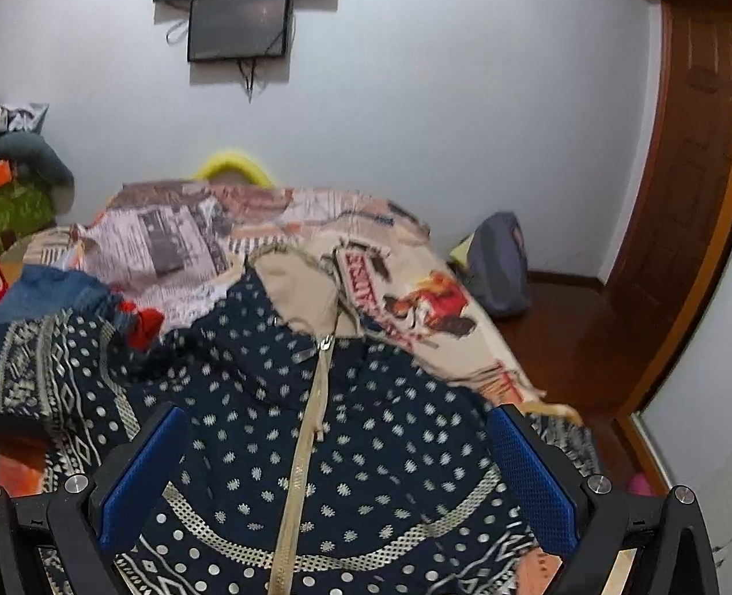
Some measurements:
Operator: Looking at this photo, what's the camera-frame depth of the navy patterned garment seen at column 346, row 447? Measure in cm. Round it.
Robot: approx. 31 cm
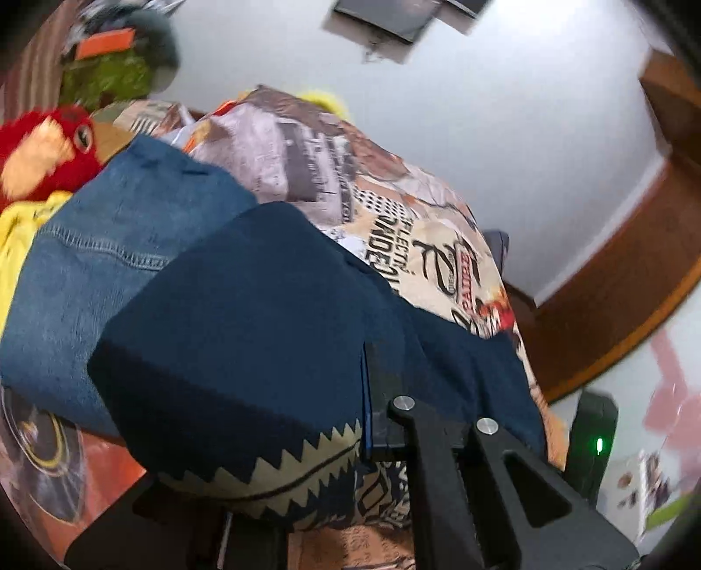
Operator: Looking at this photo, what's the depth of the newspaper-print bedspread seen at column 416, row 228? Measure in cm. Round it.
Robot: approx. 50 cm
